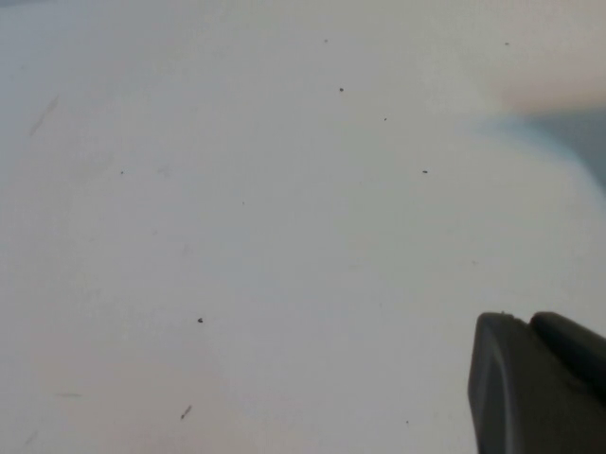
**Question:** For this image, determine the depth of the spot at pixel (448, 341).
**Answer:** The estimated depth of the spot at pixel (448, 341) from the camera is 25.4 cm.

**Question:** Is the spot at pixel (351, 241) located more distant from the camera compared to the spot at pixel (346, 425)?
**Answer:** yes

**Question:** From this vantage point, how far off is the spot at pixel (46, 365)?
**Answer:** The camera sees the spot at pixel (46, 365) at a depth of 27.7 cm.

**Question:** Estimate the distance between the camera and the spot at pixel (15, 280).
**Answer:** The photo places the spot at pixel (15, 280) at a depth of 31.5 cm.

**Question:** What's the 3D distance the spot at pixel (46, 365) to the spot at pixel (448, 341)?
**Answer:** Taking depth into account, the spot at pixel (46, 365) and the spot at pixel (448, 341) are 18.9 cm apart.

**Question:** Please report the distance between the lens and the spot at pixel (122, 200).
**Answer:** The spot at pixel (122, 200) appears at a camera distance of 34.4 cm.

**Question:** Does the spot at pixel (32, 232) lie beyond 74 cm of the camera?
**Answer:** no

